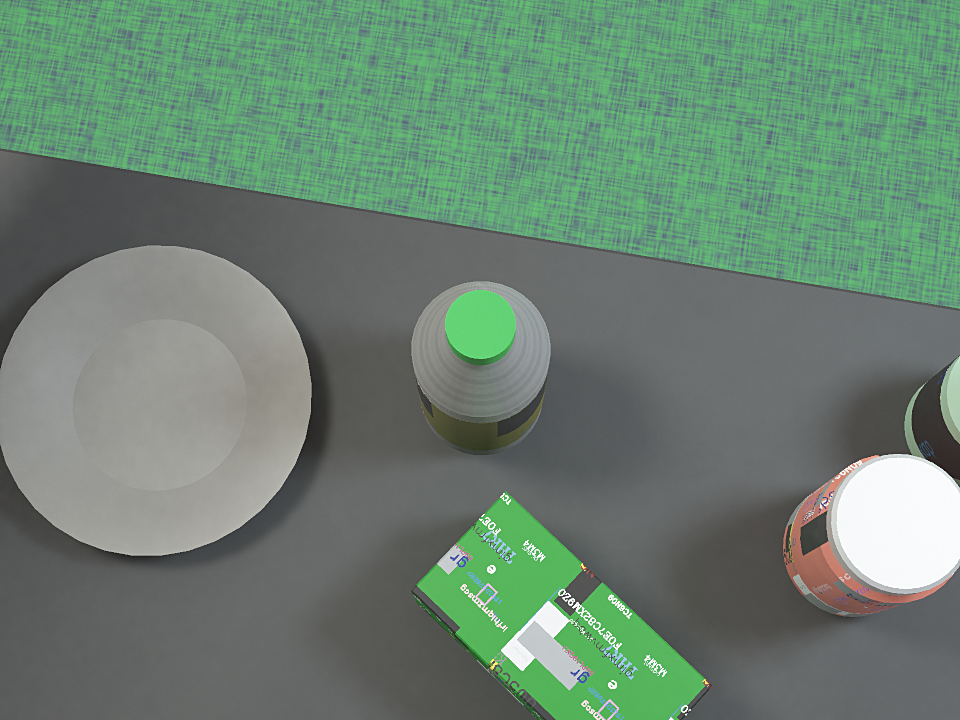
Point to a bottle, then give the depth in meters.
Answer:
(481, 366), 0.741 meters

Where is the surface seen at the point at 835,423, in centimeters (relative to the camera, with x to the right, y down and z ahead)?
(18.1, 3.2, 87.2)

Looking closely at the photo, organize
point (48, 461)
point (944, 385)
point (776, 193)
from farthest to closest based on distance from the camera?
point (776, 193), point (48, 461), point (944, 385)

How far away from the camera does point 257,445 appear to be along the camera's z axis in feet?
2.82

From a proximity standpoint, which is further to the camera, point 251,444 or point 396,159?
point 396,159

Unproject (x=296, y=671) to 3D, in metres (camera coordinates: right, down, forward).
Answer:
(-0.091, 0.154, 0.847)

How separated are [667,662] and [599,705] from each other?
3.6 centimetres

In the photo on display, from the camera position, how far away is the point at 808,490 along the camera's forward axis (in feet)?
2.84

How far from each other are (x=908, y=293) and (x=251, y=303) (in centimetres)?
95.7

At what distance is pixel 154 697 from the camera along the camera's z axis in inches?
33.24

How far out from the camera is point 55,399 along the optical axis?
2.848 ft

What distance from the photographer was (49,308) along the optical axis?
86.7 cm

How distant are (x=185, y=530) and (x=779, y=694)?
30.3cm

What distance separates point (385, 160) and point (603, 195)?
0.716ft

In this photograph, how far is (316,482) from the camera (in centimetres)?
86.7

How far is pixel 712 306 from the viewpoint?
2.904ft

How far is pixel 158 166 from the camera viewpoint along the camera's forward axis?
66.77 inches

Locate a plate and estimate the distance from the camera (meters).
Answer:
(153, 400), 0.872 meters

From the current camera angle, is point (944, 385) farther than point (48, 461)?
No
